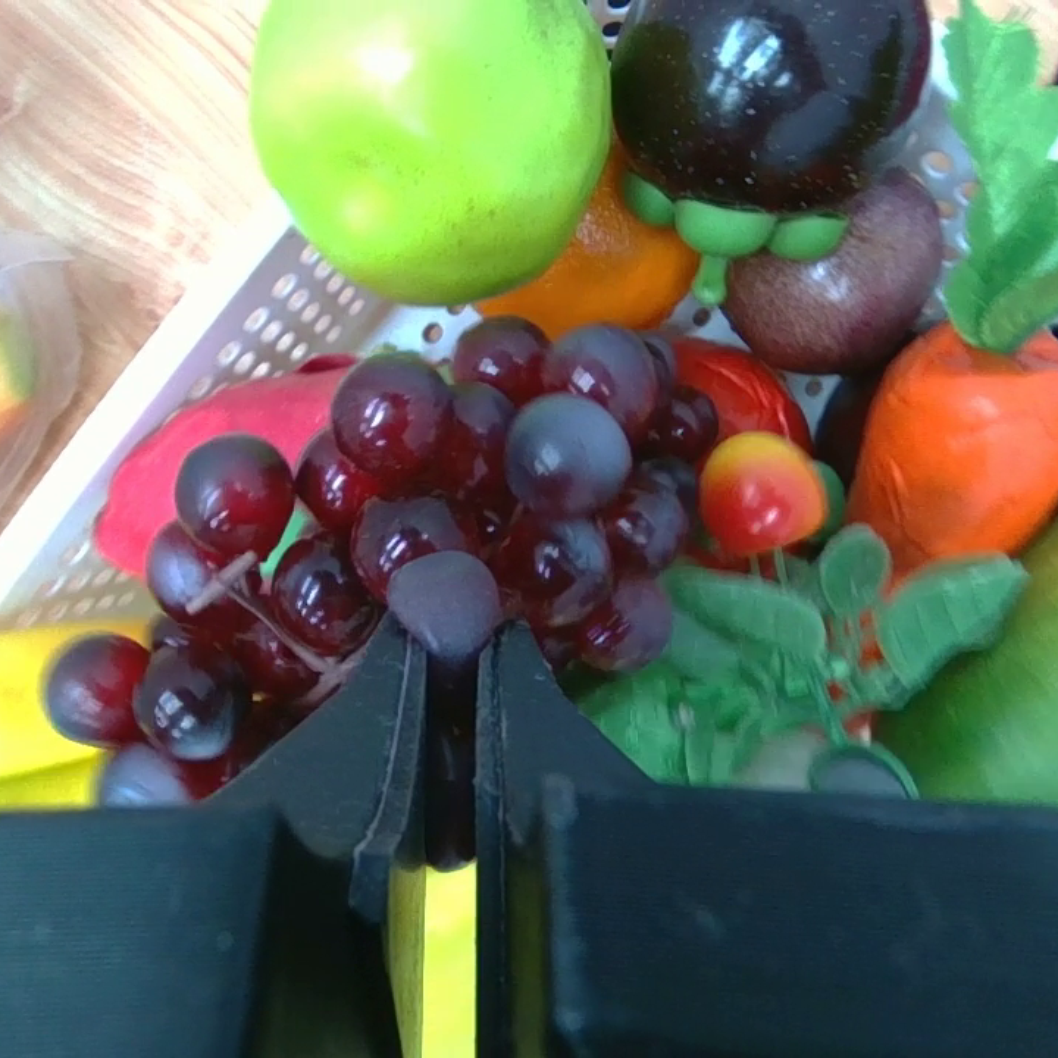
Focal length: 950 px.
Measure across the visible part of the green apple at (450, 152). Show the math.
Real size ≈ 6.7 cm
Endpoints: (257, 152), (606, 152)
Size in pixels = 606 − 257 = 349 px
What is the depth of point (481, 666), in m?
0.12
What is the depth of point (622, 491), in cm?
16.0
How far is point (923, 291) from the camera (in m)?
0.23
